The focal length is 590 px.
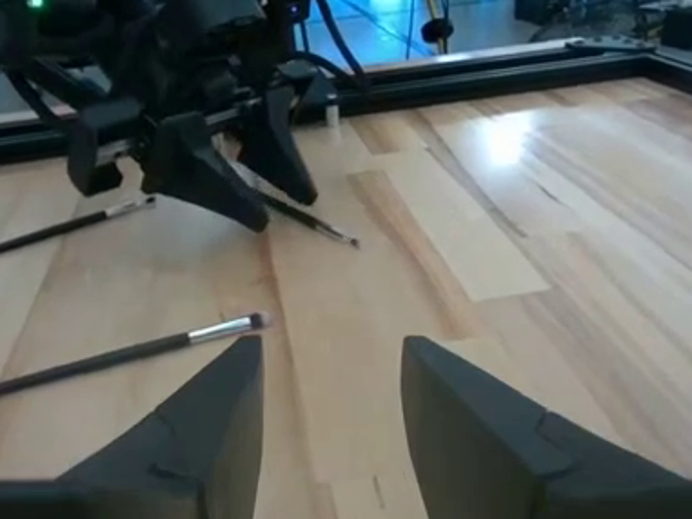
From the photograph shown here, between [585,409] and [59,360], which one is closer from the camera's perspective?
[585,409]

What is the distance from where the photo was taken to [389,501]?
0.205 m

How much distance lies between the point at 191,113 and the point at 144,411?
17.3 cm

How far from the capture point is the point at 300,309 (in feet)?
0.988

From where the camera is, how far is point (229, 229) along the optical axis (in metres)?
0.378

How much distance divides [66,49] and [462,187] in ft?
0.875

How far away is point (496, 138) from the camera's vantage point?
0.483 metres

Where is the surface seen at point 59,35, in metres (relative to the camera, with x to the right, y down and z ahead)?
(-0.166, -0.130, 0.324)

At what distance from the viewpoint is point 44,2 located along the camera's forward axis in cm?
30.8

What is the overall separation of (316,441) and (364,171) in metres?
0.258

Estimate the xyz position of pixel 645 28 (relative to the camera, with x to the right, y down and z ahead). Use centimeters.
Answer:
(168.9, -131.7, 353.7)

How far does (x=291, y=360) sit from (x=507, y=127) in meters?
0.324

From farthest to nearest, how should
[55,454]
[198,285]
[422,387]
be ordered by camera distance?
[198,285], [55,454], [422,387]

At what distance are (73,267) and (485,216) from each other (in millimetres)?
256

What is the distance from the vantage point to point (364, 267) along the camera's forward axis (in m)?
0.332

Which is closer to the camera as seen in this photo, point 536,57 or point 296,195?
point 296,195

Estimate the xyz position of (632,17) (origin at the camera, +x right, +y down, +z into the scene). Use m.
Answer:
(1.636, -1.395, 3.570)

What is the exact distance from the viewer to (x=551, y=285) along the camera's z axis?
310mm

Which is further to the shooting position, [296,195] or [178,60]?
[296,195]

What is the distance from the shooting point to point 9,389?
256mm

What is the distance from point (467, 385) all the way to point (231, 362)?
0.035 metres

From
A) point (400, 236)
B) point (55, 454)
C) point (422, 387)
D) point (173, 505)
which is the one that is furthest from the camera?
point (400, 236)

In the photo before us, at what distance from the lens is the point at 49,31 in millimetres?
318
